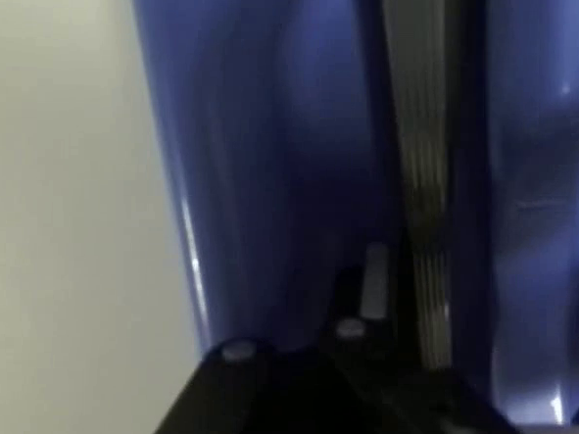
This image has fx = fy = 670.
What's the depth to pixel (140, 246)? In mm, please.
178 millimeters.
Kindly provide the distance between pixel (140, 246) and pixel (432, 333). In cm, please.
7.8 centimeters.
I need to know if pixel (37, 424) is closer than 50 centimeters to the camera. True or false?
True.
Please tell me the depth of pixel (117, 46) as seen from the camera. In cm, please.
16.1 centimeters.
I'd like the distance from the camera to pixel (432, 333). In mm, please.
173 millimeters.
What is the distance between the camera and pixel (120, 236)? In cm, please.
17.7 centimeters.
